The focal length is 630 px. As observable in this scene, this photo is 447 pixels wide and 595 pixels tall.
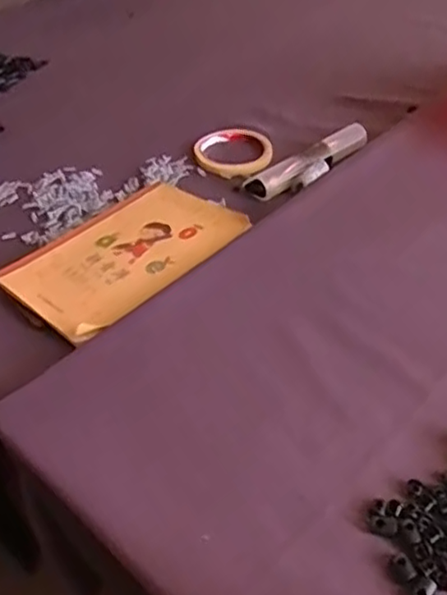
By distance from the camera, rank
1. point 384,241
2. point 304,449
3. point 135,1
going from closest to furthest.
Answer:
point 304,449
point 384,241
point 135,1

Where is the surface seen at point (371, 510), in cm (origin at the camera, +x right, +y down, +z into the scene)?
(9.0, 12.9, 37.5)

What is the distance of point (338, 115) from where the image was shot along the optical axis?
0.85 metres

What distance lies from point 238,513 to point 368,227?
30.8 centimetres

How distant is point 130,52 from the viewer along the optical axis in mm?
1043

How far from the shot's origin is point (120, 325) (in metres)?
0.53

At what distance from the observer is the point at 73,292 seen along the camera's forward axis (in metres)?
0.58

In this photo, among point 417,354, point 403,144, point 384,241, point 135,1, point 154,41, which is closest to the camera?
point 417,354

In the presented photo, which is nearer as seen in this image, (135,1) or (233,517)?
(233,517)

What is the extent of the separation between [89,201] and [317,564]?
1.603 ft

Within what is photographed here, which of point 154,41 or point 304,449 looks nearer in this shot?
point 304,449

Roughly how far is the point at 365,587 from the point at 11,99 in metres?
0.85

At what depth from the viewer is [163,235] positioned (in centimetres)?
63.9

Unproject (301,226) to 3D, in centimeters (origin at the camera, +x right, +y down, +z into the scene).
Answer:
(7.3, -6.6, 59.5)

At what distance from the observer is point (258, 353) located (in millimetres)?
481

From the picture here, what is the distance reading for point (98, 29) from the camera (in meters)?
1.12

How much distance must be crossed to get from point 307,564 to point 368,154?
18.67 inches

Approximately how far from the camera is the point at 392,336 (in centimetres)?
48.3

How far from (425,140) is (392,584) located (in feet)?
1.66

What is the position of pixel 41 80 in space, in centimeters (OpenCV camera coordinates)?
(-27.8, -33.3, 99.1)

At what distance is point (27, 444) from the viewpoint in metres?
0.45

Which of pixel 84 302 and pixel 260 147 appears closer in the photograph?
pixel 84 302

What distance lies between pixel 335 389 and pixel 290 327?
68 millimetres
